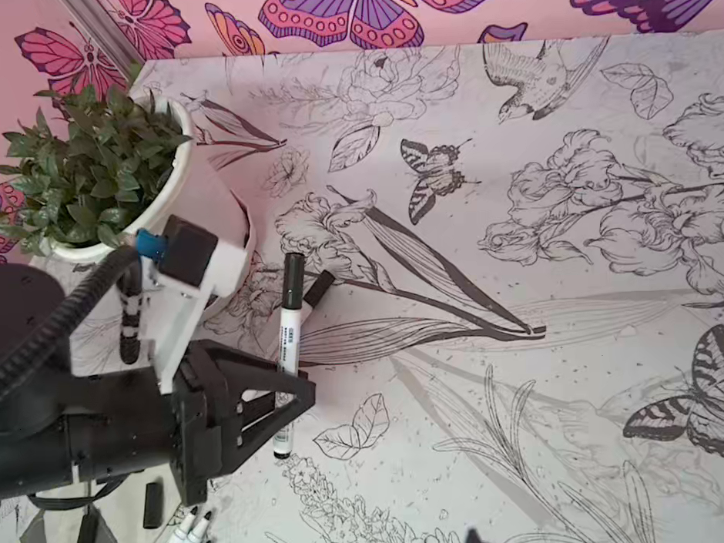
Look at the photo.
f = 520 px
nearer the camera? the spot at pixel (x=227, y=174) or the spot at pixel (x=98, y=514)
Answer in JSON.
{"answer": "spot at pixel (x=98, y=514)"}
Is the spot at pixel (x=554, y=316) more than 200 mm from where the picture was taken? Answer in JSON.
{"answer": true}
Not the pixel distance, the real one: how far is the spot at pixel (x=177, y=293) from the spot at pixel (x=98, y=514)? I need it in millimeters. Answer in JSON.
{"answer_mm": 288}
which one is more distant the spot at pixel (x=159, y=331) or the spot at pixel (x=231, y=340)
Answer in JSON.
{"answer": "spot at pixel (x=231, y=340)"}
